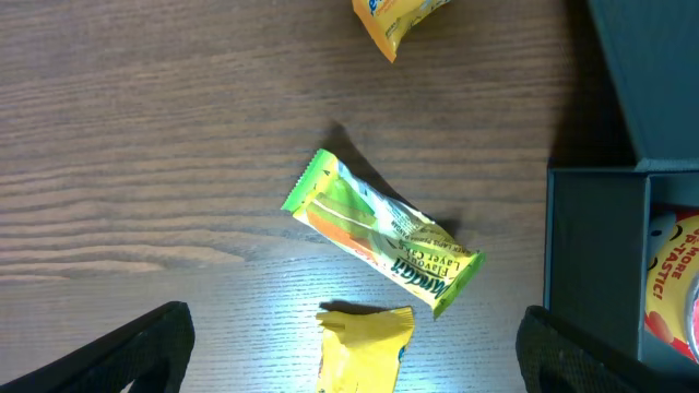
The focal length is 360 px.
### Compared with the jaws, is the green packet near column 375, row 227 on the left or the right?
Right for the green packet near column 375, row 227.

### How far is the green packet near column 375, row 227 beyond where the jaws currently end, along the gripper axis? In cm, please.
11.6 centimetres.

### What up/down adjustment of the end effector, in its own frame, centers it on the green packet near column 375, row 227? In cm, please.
Go 4.0 centimetres down.

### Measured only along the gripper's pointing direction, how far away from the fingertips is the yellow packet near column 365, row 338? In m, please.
0.091 metres more.

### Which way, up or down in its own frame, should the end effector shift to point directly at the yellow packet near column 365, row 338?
It's down.

